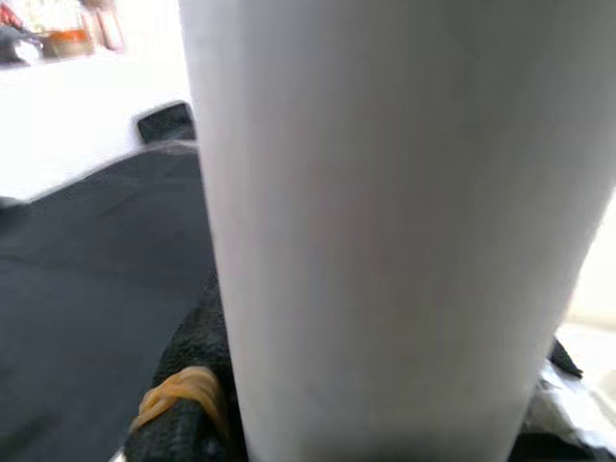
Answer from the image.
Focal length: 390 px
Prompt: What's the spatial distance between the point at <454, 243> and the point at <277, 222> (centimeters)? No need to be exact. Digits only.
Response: 2

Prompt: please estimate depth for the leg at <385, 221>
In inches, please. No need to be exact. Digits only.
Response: 2

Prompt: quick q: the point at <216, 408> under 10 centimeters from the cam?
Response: Yes

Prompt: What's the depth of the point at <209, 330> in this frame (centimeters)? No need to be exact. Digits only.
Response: 7

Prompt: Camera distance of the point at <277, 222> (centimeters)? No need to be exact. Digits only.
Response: 5

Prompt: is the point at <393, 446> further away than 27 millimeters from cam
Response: Yes

